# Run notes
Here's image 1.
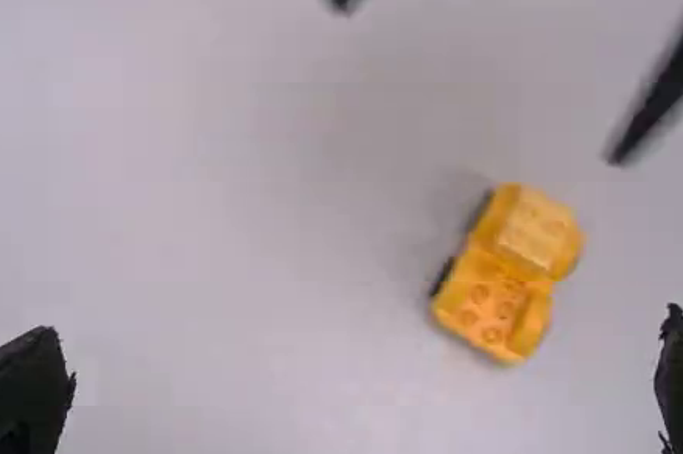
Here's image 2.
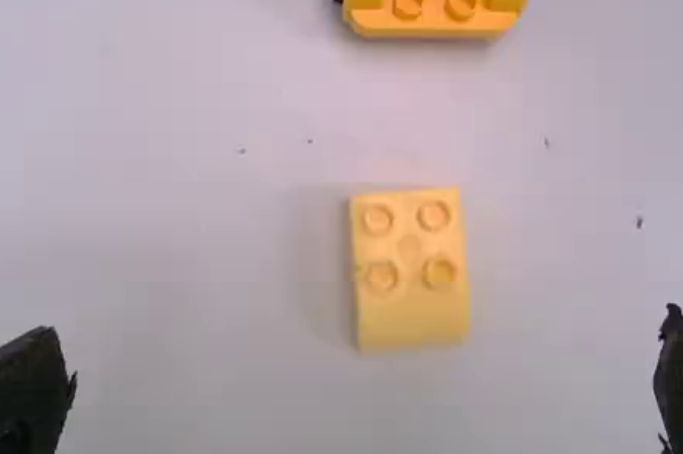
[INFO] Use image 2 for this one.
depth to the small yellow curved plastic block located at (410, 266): 17.2 centimetres
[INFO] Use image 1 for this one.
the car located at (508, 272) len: 9.2 centimetres
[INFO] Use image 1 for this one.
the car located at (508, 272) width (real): 5.5 centimetres
